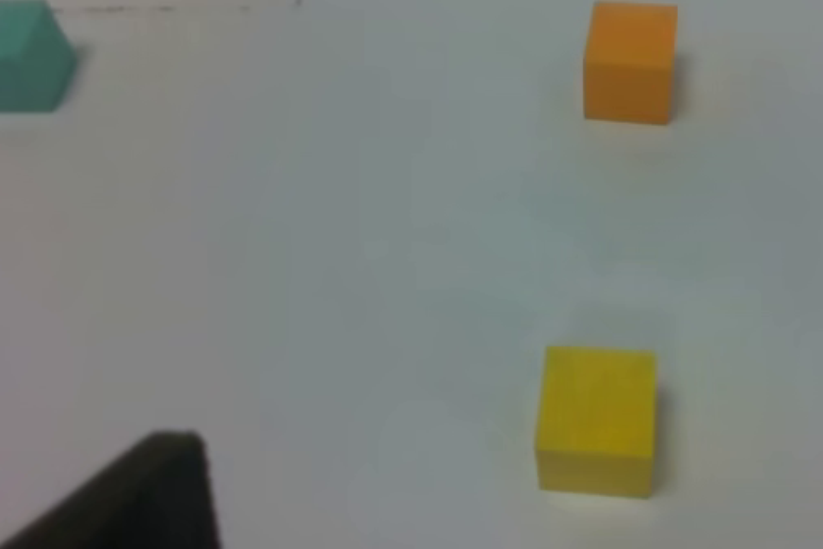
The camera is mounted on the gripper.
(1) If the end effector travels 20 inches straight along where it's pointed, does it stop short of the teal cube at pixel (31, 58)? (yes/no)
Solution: no
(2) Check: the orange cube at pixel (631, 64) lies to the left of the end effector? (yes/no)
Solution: no
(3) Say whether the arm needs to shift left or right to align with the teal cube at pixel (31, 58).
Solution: left
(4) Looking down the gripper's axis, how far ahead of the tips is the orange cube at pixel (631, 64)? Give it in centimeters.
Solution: 30.3 centimeters
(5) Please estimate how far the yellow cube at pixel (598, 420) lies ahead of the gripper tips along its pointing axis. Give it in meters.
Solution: 0.165 meters
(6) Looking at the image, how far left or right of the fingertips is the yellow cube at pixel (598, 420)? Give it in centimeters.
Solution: 2.6 centimeters right
